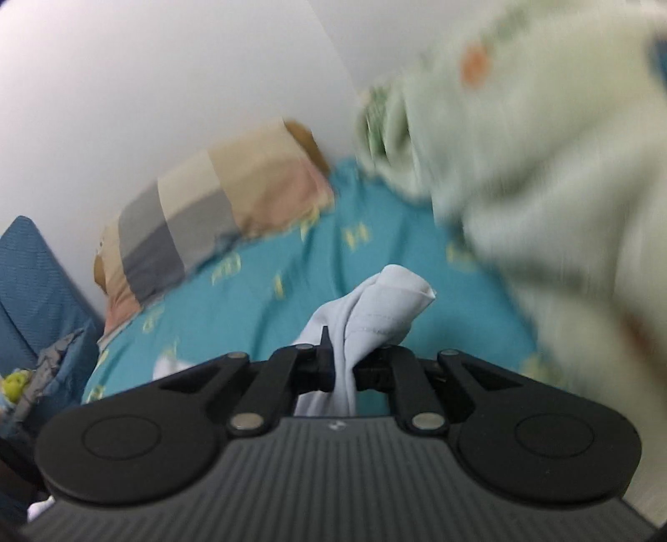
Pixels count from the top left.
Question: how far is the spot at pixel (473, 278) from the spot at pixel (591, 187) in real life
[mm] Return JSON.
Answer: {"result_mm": 199}

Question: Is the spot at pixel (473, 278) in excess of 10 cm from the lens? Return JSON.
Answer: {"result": true}

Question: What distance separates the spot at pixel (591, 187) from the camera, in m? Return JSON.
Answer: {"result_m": 0.086}

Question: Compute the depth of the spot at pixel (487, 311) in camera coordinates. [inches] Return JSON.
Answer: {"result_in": 9.4}

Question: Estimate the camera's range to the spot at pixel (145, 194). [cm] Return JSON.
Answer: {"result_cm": 77.0}

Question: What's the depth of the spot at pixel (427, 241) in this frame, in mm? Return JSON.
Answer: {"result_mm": 366}

